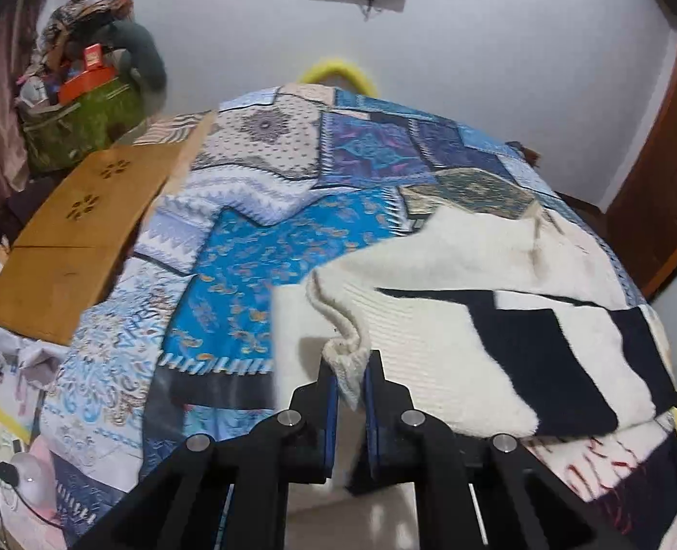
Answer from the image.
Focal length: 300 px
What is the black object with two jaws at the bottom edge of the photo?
A gripper.

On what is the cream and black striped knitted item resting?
On the bed.

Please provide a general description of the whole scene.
A gripper is pinching a cream and black knitted item that lies on a bed with a blue patchwork-patterned cover. A brown panel-like object with flower-shaped markings stands to the left, with a pile of assorted belongings behind it. A plain, pale wall forms the background.

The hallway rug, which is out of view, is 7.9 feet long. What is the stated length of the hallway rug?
The hallway rug is stated to be 7.9 feet long.

Between the patchwork bedspread at pixel (254, 245) and the spot at (385, 407), how far is it, in inches? Round it. Spell it out.
thirteen inches

